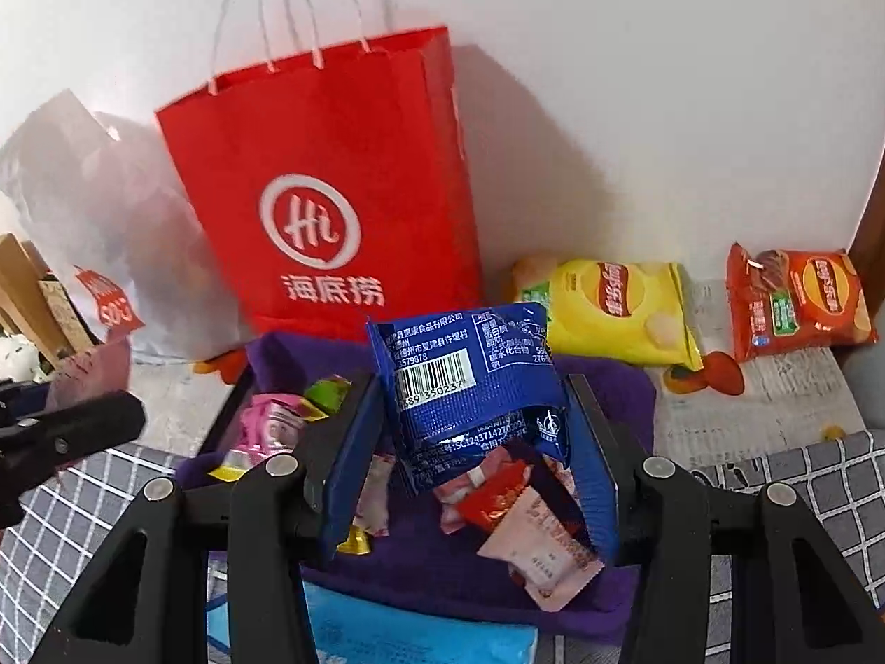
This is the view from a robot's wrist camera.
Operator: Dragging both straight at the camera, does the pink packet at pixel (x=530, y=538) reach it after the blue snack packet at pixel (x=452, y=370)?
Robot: Yes.
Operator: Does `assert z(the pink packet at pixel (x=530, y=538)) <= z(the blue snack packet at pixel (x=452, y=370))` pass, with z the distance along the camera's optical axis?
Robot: No.
